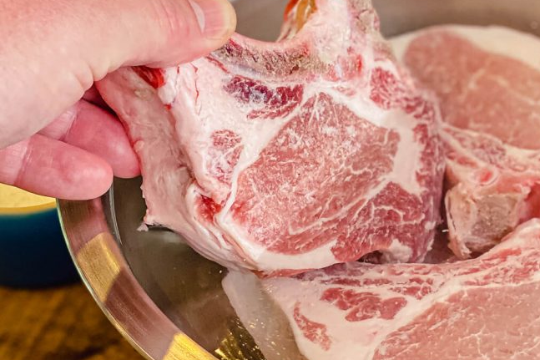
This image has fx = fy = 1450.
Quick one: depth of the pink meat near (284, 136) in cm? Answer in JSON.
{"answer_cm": 51.0}
